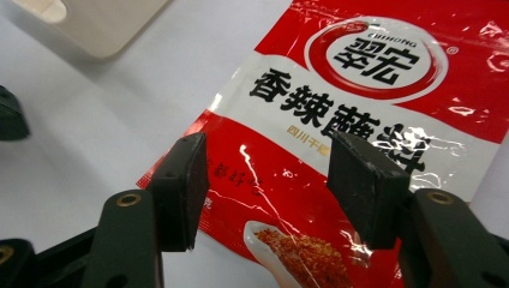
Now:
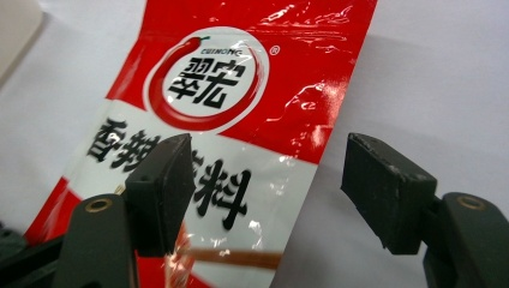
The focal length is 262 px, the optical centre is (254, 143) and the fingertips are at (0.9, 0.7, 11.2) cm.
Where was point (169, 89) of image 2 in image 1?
[334, 58]
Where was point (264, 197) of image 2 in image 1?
[443, 160]
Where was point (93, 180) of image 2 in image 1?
[263, 116]
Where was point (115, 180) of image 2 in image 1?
[288, 120]
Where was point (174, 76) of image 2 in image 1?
[339, 48]
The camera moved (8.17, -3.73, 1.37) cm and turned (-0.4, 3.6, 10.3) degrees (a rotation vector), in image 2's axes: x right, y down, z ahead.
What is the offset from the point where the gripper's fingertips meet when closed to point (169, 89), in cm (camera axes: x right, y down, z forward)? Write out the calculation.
Match in image 1: (334, 58)
Lens distortion: small
Without the rotation = (334, 58) rotated by (0.4, -3.6, -10.3) degrees = (300, 46)
Disparity in x = 300 - 169 = 131 px
Pixels from centre = 300 - 254 = 46 px
Depth = (focal length * move right - pixels from centre * move ahead) / disparity = (262 * 8.17 - 46 * 1.37) / 131 = (2140.54 - 63.02) / 131 = 2077.52 / 131 = 15.9 cm
Right of the camera = (x - centre x) * depth / focal length = (169 - 254) * 15.9 / 262 = -5.2 cm
Down from the camera = (y - centre y) * depth / focal length = (89 - 143) * 15.9 / 262 = -3.3 cm
From the fingertips = (right, down, depth) - fingertips = (-5.2, -3.3, 15.9) - (0.9, 0.7, 11.2) = (-6.1, -4.0, 4.7) cm
Between the fingers? no
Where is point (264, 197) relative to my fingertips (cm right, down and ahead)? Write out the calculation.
Match in image 1: (443, 160)
Lens distortion: small
Without the rotation = (443, 160) rotated by (0.4, -3.6, -10.3) degrees = (419, 126)
Disparity in x = 419 - 264 = 155 px
Pixels from centre = 419 - 254 = 165 px
Depth = (focal length * move right - pixels from centre * move ahead) / disparity = (262 * 8.17 - 165 * 1.37) / 155 = (2140.54 - 226.05) / 155 = 1914.49 / 155 = 12.4 cm
Right of the camera = (x - centre x) * depth / focal length = (264 - 254) * 12.4 / 262 = 0.5 cm
Down from the camera = (y - centre y) * depth / focal length = (197 - 143) * 12.4 / 262 = 2.6 cm
From the fingertips = (right, down, depth) - fingertips = (0.5, 2.6, 12.4) - (0.9, 0.7, 11.2) = (-0.4, 1.9, 1.2) cm
Between the fingers? no
